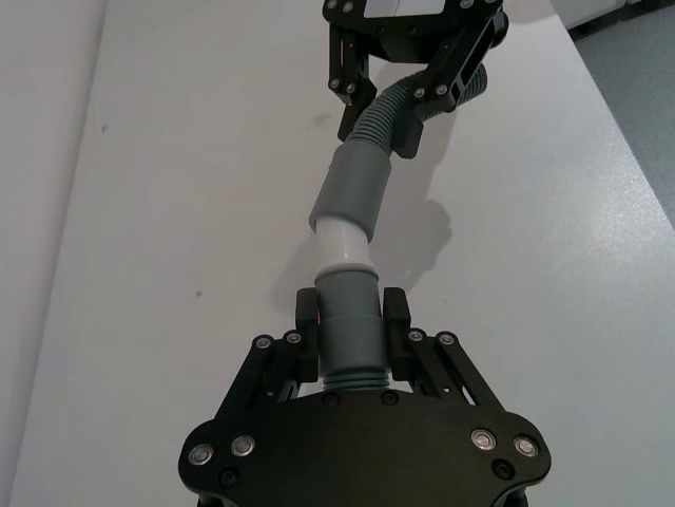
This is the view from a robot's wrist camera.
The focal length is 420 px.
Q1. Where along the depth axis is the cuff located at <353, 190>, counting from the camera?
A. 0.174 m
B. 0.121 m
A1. A.

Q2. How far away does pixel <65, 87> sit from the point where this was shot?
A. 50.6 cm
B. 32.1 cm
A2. A.

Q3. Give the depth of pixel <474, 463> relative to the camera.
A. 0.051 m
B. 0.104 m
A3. B.

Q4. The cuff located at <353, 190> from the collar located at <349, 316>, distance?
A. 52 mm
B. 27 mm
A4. A.

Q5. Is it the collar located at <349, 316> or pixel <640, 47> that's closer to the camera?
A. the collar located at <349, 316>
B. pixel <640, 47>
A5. A.

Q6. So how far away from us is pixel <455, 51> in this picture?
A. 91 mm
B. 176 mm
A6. B.

